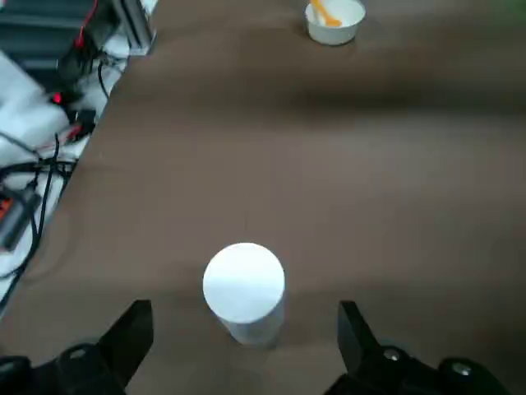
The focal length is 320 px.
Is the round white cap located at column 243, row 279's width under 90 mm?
Yes.
